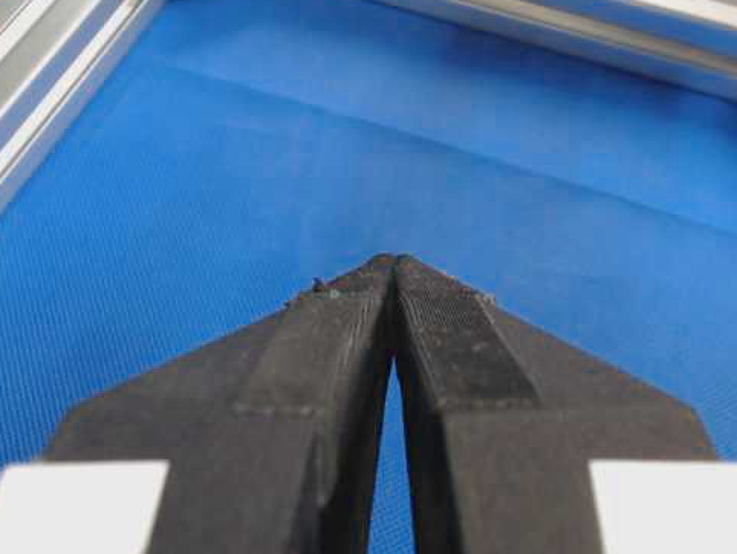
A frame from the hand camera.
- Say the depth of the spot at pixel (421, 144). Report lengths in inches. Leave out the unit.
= 11.2
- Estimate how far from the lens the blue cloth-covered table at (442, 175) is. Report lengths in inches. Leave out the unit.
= 11.0
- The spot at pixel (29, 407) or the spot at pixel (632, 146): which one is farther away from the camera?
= spot at pixel (632, 146)
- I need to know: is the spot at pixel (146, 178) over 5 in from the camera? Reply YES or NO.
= YES.
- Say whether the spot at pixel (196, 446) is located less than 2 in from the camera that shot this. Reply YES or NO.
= NO.
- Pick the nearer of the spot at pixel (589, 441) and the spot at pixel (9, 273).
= spot at pixel (589, 441)
